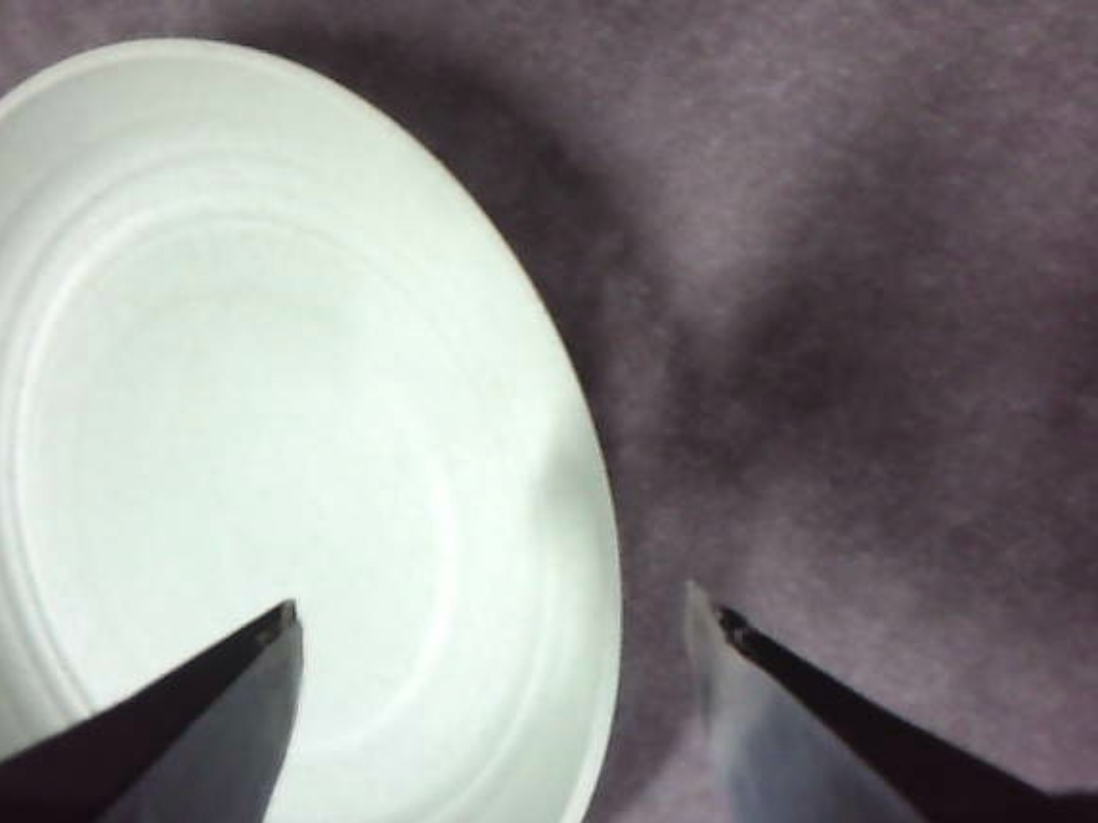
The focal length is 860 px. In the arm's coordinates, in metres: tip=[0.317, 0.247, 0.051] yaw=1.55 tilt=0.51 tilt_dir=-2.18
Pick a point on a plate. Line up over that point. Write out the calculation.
Plate: pixel (220, 362)
Going straight down, the gripper lands at: (559, 586)
Gap right in the image ≈ -0.088 m
Gap up in the image ≈ 0.040 m
Image right, in the arm's axes = (cos(yaw), sin(yaw)) = (cos(1.55), sin(1.55)) = (0.021, 1.000)
Image up, in the arm's axes = (-sin(yaw), cos(yaw)) = (-1.000, 0.021)
Move = gap right × image right + gap up × image up = -0.088 × (0.021, 1.000) + 0.040 × (-1.000, 0.021) = (-0.042, -0.087) m
New position = tip + move = (0.317, 0.247) + (-0.042, -0.087) = (0.275, 0.160) m
Length of the move = √((-0.042)² + (-0.087)²) = 0.097 m
Lined up already (within 0.02 m)? 0.097 ≥ 0.02, so no
